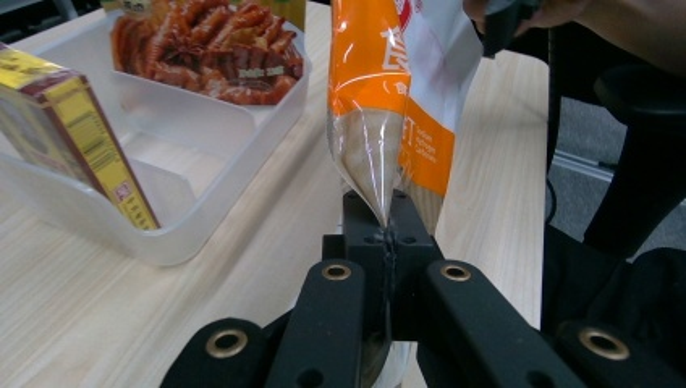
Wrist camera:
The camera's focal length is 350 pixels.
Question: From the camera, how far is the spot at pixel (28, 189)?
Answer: Estimated at 8 inches.

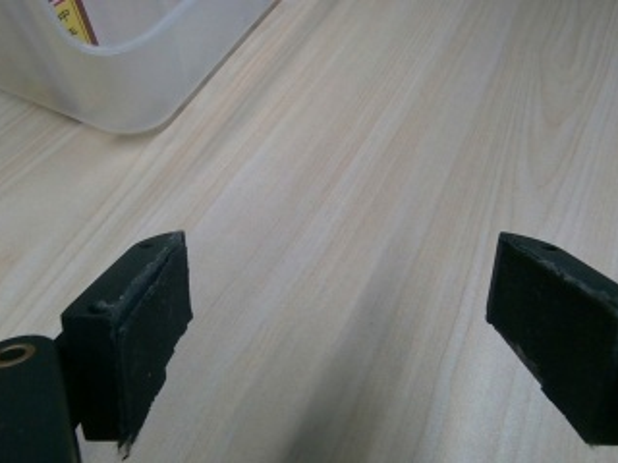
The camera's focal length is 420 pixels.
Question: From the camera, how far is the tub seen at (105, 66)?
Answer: Estimated at 6 inches.

